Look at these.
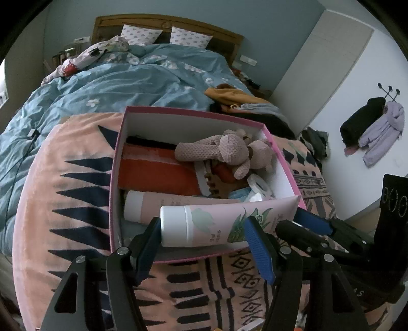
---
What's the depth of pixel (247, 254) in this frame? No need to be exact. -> 266mm
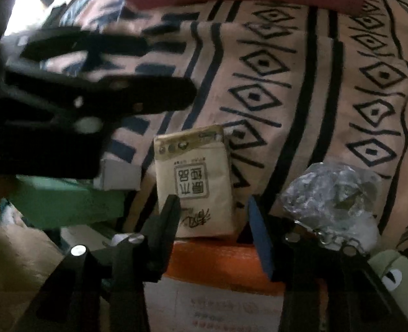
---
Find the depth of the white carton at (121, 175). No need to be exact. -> 147mm
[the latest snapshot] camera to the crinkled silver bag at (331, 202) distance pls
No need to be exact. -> 96mm
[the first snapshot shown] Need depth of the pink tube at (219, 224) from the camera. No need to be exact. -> 114mm
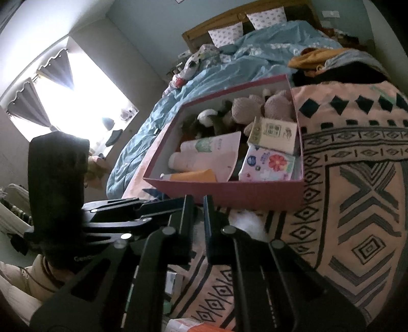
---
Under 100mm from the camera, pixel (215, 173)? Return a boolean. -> false
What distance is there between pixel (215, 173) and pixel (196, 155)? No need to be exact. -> 64mm
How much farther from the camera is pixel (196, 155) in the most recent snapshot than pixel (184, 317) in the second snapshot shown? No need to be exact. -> 225mm
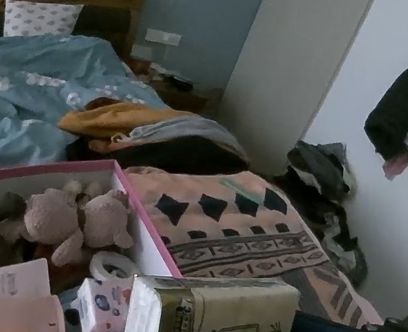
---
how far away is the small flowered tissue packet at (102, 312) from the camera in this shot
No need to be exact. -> 245mm
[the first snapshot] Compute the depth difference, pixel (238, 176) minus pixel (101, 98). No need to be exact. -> -154mm
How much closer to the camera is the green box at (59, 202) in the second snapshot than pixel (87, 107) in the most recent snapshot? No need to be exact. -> 843mm
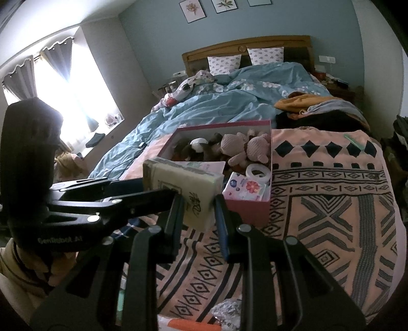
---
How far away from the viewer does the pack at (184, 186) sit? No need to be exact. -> 120mm
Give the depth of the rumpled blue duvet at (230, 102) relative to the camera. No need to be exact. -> 948mm
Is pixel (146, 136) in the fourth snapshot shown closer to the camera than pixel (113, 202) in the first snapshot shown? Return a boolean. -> false
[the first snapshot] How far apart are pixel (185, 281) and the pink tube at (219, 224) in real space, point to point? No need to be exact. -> 166mm
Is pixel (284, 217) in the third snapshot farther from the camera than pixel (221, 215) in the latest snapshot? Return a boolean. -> true
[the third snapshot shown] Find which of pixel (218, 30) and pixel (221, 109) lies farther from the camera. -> pixel (218, 30)
